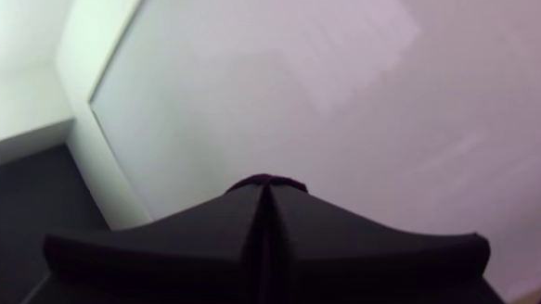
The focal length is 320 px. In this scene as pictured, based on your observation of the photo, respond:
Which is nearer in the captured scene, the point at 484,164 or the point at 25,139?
the point at 484,164

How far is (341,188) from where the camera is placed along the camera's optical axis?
2.541 feet

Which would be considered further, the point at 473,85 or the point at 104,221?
the point at 104,221

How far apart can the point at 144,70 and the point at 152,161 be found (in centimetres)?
34.7

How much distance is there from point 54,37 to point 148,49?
31.96 inches

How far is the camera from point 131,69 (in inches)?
41.94

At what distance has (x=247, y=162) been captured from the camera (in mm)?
908

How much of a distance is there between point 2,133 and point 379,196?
5.675 feet

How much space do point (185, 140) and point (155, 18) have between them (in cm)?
41.5

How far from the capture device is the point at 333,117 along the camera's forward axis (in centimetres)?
72.4

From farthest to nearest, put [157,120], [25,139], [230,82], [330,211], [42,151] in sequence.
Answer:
[42,151] > [25,139] > [157,120] > [230,82] > [330,211]

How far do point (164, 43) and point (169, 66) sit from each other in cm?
7.7

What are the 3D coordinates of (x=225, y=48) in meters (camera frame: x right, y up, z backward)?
(-0.123, 0.275, -0.817)

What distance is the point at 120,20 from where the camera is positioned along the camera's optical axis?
40.11 inches

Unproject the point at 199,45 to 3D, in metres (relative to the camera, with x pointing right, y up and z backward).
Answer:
(-0.206, 0.301, -0.862)

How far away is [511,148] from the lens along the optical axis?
0.527m

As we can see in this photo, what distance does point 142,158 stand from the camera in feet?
3.933

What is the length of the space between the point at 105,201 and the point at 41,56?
2.883ft

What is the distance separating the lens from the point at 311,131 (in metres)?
0.765

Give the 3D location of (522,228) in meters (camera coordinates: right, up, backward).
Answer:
(0.577, -0.204, -0.552)

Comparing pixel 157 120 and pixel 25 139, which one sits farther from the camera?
pixel 25 139

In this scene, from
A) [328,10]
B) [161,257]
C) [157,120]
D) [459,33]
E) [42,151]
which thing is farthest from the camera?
[42,151]

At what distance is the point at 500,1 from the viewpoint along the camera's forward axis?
1.452 feet
